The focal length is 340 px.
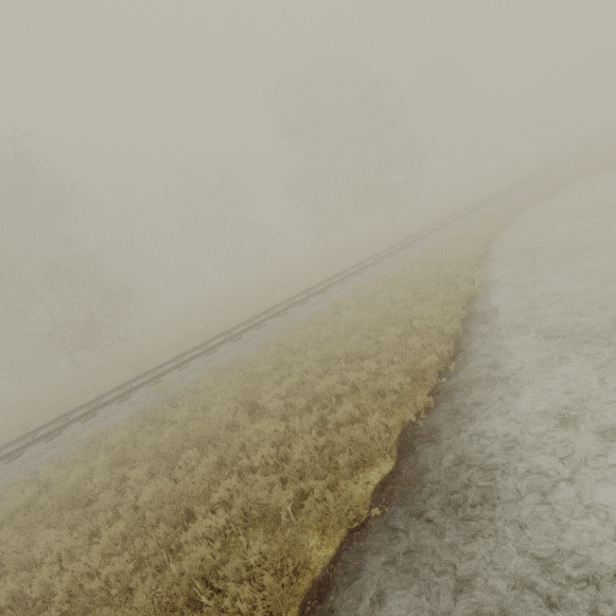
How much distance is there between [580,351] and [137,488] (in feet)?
32.6

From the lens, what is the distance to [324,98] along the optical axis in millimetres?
30449

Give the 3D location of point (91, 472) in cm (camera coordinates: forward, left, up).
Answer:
(925, 587, -447)

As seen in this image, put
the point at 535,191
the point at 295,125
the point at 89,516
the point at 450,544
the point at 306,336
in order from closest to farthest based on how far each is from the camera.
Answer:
1. the point at 450,544
2. the point at 89,516
3. the point at 306,336
4. the point at 535,191
5. the point at 295,125

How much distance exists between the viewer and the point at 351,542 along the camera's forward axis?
479 cm

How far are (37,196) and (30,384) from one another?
1538 cm

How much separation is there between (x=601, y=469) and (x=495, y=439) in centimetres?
135

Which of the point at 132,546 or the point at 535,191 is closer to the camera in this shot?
the point at 132,546

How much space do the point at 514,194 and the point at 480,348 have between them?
19168 millimetres

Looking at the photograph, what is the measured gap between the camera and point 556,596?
11.6 feet

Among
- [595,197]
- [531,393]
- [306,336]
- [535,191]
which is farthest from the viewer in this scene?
[535,191]

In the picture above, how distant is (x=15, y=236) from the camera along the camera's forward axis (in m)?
26.5

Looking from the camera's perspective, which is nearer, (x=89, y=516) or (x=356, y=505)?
(x=356, y=505)

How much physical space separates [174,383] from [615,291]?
14193mm

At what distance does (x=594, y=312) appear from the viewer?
8.04 m

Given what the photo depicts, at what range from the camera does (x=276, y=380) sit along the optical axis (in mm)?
10352

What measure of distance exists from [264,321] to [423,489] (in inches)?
452

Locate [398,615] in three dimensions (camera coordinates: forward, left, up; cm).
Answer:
(385, -102, -349)

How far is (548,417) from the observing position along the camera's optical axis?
5.65 m

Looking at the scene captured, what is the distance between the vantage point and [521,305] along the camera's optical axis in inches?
375

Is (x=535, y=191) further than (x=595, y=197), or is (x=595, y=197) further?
(x=535, y=191)
